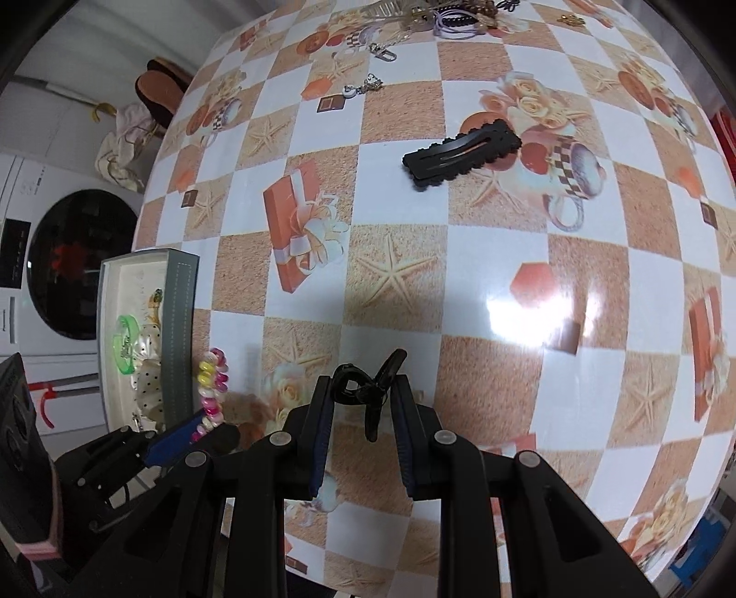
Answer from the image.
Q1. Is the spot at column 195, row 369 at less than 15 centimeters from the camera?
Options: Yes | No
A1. No

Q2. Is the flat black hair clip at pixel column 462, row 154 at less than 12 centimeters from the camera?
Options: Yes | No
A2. No

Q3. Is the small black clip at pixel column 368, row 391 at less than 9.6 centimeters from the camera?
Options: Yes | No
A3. No

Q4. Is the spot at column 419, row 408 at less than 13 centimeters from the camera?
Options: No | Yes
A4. Yes

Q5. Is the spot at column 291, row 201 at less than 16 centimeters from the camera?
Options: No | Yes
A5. No

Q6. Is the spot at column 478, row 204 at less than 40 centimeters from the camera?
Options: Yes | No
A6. Yes

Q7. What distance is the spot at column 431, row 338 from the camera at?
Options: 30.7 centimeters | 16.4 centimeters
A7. 16.4 centimeters

